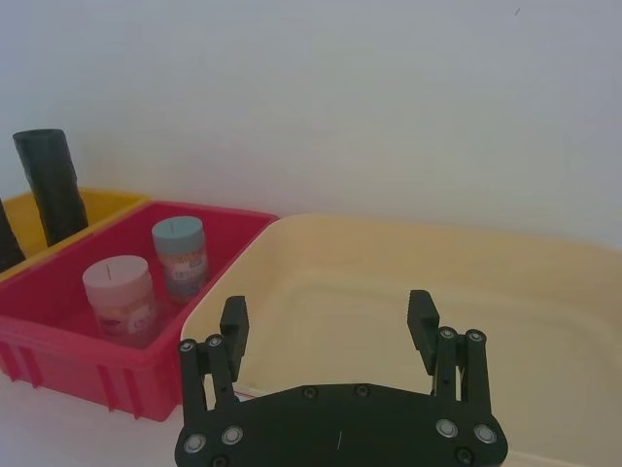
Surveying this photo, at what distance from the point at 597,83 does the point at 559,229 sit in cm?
13.6

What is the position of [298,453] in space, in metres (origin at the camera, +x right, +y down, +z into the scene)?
(-0.004, 0.057, 0.098)

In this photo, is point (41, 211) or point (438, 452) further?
point (41, 211)

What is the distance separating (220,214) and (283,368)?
203 millimetres

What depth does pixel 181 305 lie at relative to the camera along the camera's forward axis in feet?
1.280

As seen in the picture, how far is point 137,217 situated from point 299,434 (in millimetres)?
405

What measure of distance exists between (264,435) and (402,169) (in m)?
0.342

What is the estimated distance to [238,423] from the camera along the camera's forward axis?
4.20 inches

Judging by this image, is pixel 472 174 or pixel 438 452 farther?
pixel 472 174

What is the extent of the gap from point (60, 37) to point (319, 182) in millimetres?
373

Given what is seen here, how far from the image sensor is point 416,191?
409 millimetres

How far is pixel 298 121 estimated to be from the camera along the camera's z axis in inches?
16.53

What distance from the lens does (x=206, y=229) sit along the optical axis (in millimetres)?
463

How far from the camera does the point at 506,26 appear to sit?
1.055ft

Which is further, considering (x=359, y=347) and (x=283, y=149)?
(x=283, y=149)

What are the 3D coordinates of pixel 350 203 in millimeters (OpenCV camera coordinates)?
(43, -34, 440)

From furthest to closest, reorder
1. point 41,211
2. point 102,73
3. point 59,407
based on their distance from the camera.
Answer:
point 102,73 > point 41,211 > point 59,407

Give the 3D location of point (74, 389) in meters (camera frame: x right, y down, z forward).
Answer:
(-0.184, 0.121, 0.292)

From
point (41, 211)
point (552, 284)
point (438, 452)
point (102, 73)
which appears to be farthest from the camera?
point (102, 73)

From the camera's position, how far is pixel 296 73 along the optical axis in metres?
0.399

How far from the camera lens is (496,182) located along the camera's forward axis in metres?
0.378

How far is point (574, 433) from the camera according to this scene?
0.885ft

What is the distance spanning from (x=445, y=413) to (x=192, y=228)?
315 mm
